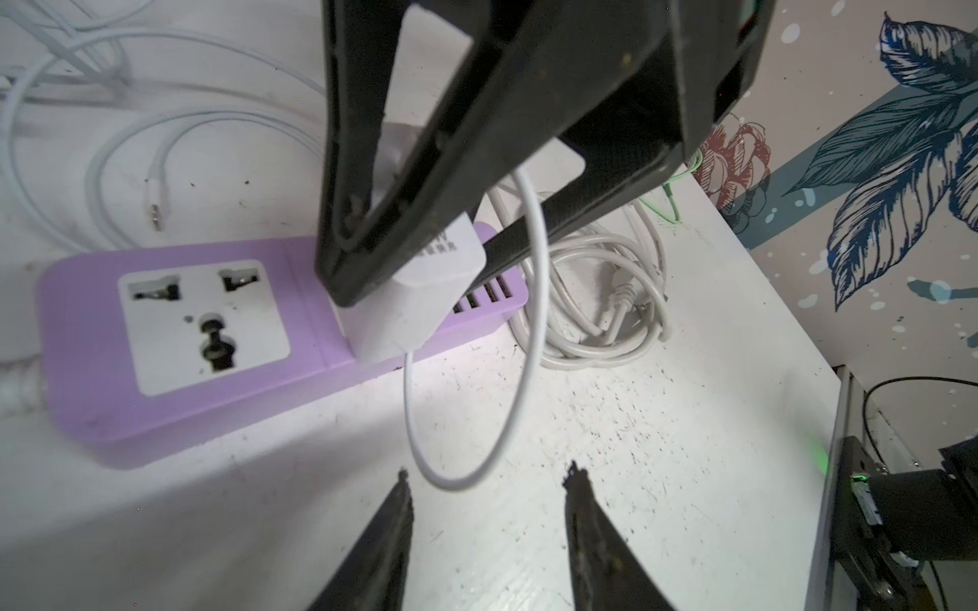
the strip or the plug closer to fingers
The plug.
